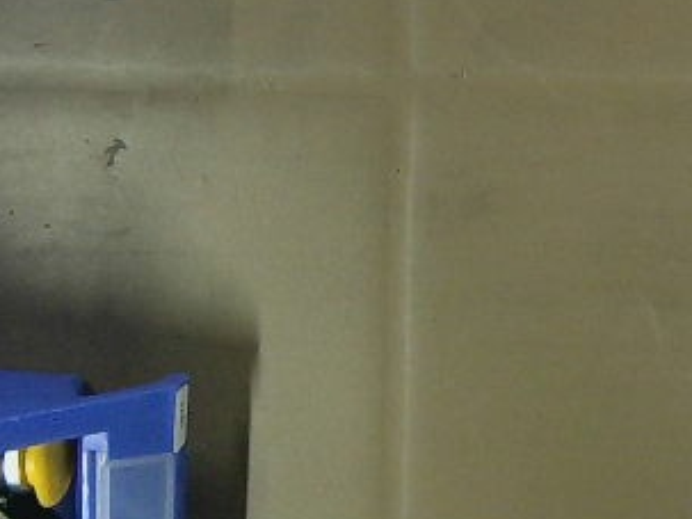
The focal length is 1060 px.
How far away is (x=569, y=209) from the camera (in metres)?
0.44

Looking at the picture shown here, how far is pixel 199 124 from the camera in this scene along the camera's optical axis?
0.44m

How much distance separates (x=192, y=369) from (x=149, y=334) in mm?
23

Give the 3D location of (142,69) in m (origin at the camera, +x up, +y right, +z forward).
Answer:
(0.076, -0.081, 0.437)

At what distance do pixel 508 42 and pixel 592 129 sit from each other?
50 millimetres

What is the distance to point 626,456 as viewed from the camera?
45.6cm

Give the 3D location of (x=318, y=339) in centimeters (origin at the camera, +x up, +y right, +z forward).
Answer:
(-3.4, -1.1, 45.4)

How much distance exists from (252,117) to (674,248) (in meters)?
0.18

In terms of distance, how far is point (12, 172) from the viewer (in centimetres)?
44.9

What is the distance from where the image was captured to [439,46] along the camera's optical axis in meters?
0.43

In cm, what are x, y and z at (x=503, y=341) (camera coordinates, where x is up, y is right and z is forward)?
(-3.5, 6.8, 45.0)

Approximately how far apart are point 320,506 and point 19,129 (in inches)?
8.03

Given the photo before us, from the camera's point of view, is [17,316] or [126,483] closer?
[126,483]

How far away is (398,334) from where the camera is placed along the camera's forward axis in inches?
17.79

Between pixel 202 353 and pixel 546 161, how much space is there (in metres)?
0.17

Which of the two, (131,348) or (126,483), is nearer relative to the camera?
(126,483)

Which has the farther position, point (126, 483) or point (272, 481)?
point (272, 481)

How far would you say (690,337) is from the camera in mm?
444

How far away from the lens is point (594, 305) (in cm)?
44.4

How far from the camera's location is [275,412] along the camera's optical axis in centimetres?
46.2
